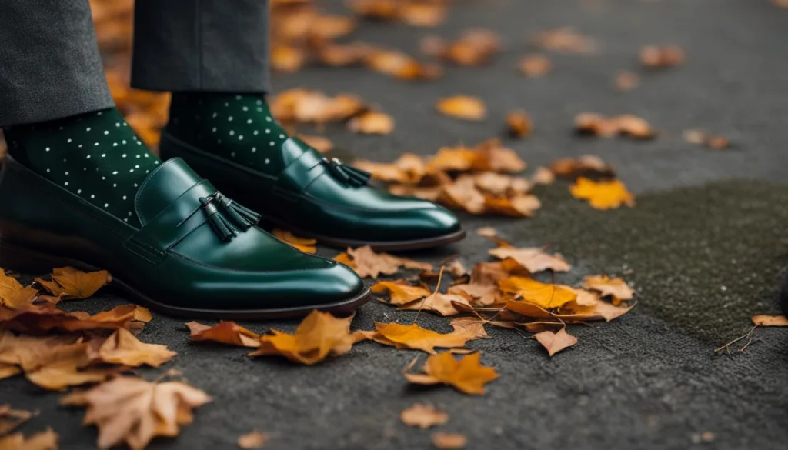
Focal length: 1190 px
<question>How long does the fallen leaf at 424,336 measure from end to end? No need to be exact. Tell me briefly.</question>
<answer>9cm end to end.</answer>
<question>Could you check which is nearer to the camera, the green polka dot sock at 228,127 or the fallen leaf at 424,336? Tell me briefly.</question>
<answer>Looks like the fallen leaf.</answer>
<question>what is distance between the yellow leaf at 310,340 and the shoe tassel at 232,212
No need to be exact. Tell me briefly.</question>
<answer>About 13cm, straight-line.</answer>
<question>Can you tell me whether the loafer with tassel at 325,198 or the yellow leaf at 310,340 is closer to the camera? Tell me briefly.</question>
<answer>The yellow leaf is in front.</answer>
